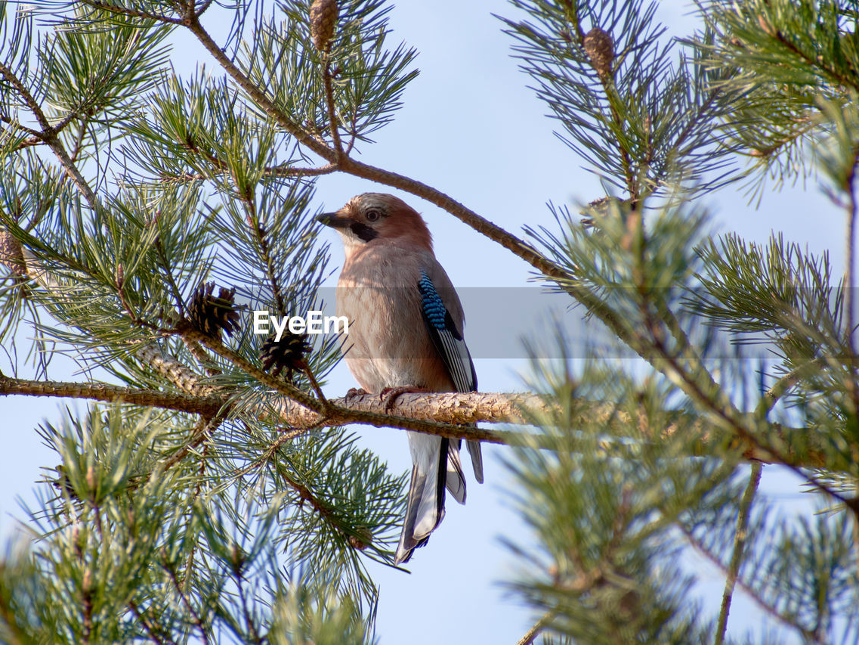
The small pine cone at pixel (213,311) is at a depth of 874 millimetres.
